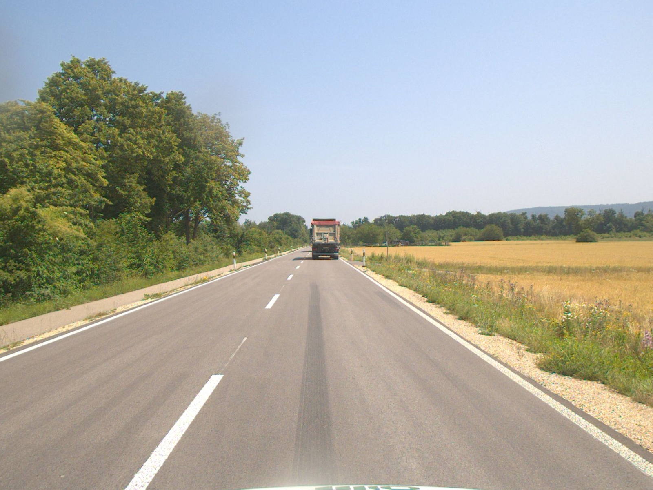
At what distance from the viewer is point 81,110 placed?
3929 centimetres

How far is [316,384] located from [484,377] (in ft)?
6.40

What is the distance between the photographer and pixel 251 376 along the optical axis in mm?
7600

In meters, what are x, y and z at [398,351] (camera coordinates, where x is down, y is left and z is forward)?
(1.44, -1.03, 9.38)

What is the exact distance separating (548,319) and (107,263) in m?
20.8

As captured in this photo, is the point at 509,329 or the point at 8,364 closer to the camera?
the point at 8,364

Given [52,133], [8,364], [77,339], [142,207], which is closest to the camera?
[8,364]

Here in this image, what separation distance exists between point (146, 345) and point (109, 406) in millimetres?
4119

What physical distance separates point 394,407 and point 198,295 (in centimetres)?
1488

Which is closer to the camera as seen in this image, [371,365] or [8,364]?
[371,365]

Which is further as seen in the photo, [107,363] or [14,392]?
[107,363]

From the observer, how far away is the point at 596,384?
7.82m

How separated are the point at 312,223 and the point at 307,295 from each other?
40789 millimetres

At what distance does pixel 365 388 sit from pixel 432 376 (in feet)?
3.48

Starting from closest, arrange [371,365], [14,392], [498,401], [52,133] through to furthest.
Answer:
[498,401]
[14,392]
[371,365]
[52,133]

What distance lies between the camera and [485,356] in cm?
902

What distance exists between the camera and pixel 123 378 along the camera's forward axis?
7.80 metres

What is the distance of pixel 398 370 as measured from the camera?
8075mm

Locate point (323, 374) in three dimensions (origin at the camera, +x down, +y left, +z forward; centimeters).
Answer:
(145, 3, 775)

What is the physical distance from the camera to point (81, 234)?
2309 centimetres

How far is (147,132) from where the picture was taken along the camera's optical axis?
136ft

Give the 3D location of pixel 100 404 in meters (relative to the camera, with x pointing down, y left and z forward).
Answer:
(1.48, 2.21, 6.46)

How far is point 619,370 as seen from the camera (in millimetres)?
8145
